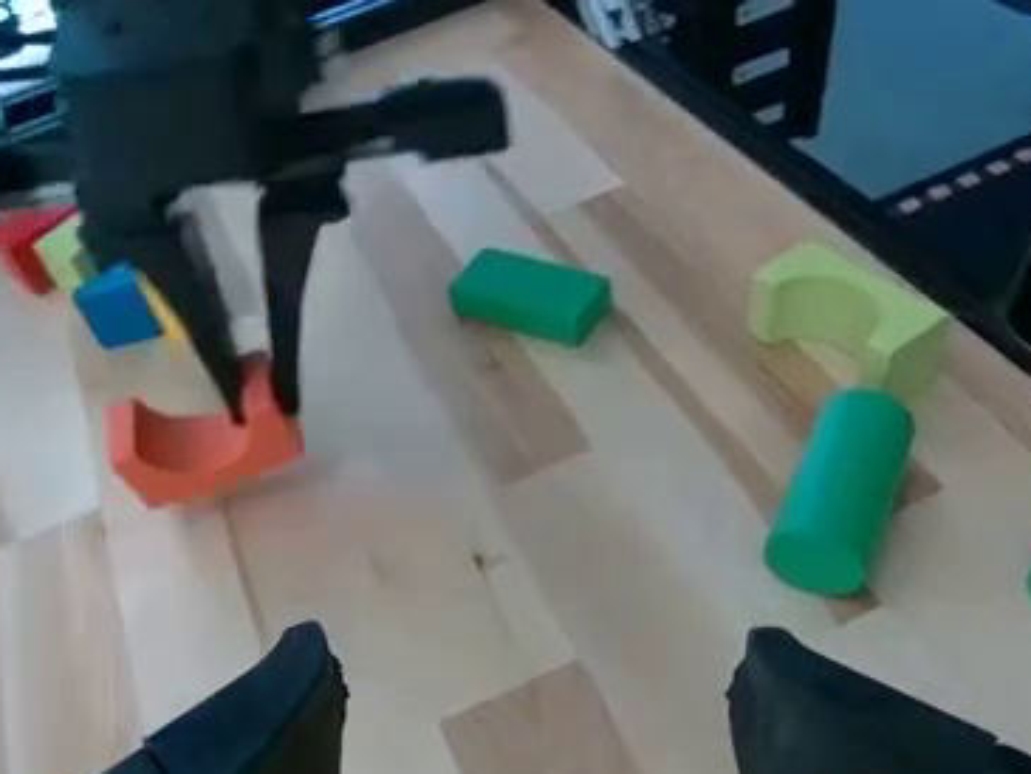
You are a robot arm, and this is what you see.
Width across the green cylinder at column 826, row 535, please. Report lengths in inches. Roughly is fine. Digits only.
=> 1
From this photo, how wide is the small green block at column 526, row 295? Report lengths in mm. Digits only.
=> 31
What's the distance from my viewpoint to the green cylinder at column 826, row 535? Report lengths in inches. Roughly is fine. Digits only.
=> 10
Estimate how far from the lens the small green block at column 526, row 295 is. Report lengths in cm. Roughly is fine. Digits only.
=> 36
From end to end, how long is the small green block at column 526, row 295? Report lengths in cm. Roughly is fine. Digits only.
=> 6
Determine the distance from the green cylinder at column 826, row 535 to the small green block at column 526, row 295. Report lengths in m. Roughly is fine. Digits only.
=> 0.16
